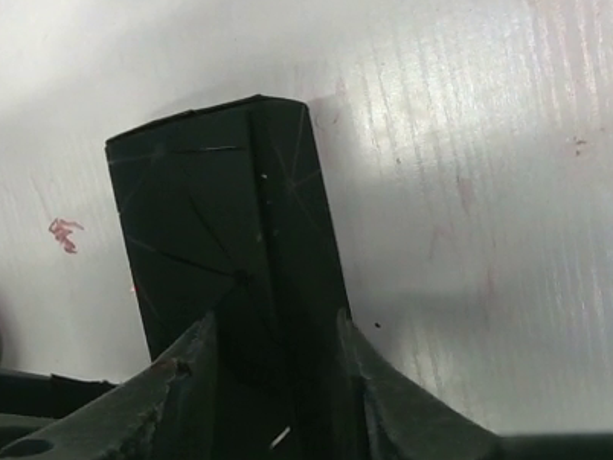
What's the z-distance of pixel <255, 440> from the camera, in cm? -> 16cm
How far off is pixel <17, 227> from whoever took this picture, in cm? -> 24cm
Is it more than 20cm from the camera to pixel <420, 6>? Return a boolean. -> false
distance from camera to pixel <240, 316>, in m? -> 0.15m
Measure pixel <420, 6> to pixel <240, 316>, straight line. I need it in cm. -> 9cm
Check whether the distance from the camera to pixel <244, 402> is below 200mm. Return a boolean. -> true
